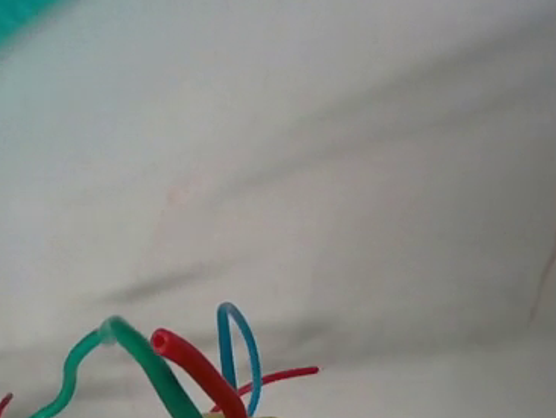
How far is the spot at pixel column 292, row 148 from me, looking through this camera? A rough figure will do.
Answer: Its depth is about 15 centimeters.
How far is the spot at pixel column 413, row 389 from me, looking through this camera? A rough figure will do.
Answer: Its depth is about 13 centimeters.
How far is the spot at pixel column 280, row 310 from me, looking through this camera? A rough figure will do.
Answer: Its depth is about 15 centimeters.
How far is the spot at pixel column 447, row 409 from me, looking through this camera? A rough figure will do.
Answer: Its depth is about 13 centimeters.
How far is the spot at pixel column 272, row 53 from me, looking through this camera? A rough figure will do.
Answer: Its depth is about 16 centimeters.
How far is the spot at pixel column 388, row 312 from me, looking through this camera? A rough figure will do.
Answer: Its depth is about 13 centimeters.
